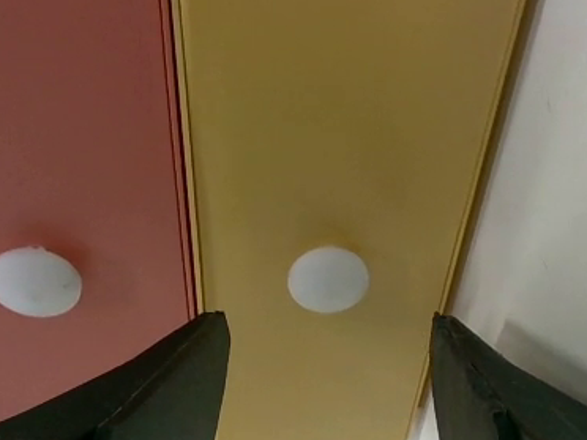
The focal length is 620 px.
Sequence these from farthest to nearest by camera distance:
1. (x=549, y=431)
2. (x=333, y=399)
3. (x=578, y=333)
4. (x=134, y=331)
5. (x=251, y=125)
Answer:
1. (x=333, y=399)
2. (x=134, y=331)
3. (x=251, y=125)
4. (x=578, y=333)
5. (x=549, y=431)

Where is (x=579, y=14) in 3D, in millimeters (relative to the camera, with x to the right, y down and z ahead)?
(52, -37, 110)

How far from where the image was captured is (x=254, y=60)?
0.129 metres

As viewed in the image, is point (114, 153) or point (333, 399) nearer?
point (114, 153)

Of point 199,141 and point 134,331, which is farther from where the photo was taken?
point 134,331

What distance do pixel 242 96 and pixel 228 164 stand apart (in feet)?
0.057

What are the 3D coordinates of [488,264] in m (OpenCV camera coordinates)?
(0.049, 0.011, 0.153)

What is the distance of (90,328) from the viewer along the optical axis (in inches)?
6.75

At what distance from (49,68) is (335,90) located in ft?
0.187

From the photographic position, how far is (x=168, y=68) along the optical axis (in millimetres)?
130

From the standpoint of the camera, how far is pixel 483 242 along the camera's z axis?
15.7cm

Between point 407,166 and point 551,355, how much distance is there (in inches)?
2.14

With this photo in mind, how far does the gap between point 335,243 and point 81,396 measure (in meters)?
0.079

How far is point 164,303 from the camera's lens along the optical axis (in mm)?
168

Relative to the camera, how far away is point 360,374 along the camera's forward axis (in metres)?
0.193

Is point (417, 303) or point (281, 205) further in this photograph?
point (417, 303)

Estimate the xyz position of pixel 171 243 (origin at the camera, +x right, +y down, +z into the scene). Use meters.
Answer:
(-0.030, 0.006, 0.156)

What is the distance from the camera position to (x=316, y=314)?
0.574 ft

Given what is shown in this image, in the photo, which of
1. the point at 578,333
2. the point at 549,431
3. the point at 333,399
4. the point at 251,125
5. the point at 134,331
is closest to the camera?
the point at 549,431

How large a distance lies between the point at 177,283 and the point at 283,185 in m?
0.040

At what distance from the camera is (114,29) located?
12.3 cm

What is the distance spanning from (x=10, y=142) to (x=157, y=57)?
0.037 meters

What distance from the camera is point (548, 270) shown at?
0.121 m
